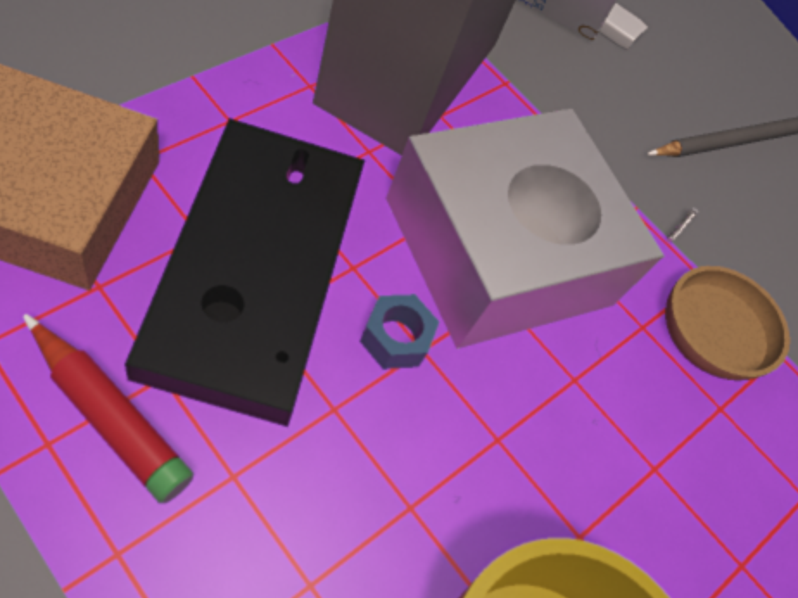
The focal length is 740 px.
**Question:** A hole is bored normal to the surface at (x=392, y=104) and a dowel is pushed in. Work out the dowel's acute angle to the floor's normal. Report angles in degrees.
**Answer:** 90

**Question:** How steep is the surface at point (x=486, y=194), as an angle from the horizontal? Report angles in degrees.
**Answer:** 0

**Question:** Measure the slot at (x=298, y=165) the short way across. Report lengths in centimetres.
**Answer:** 0.6

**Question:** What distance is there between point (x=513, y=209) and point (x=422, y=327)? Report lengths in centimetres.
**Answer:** 7.8

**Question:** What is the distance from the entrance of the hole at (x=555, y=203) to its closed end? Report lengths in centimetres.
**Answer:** 3.2

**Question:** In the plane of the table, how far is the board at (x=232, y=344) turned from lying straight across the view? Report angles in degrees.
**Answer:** 79

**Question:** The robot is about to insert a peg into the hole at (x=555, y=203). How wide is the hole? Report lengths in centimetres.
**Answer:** 3.9

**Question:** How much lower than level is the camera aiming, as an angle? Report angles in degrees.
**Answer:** 56

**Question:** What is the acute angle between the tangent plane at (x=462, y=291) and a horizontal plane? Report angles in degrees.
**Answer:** 90

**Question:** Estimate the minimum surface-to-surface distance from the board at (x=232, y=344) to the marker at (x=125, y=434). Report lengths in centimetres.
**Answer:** 0.6

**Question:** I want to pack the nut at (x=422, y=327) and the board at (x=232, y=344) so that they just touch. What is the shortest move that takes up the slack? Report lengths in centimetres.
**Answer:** 1.8

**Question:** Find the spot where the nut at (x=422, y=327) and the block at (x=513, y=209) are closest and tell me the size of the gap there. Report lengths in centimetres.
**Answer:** 0.9

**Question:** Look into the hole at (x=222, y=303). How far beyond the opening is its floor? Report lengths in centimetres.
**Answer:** 1.3

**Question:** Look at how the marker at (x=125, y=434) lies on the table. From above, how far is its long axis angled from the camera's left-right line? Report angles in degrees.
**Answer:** 43

